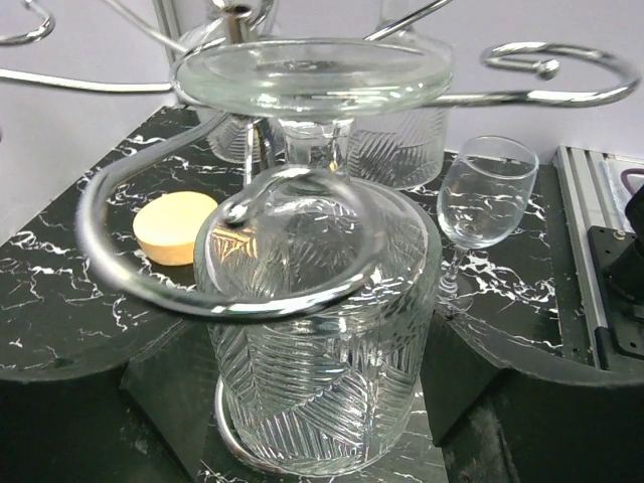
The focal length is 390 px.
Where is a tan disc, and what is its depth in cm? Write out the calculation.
Position in the image: (166, 225)
Edge pixels: (154, 260), (184, 191)
Size in pixels = √((184 - 154)² + (260 - 191)²) = 75 px
Real size ≈ 10.3 cm
Depth = focal length · real size / size in pixels = 390 · 10.3 / 75 = 53.6 cm
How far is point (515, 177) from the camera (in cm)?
31.6
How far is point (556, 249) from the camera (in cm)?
54.0
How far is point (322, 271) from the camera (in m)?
0.091
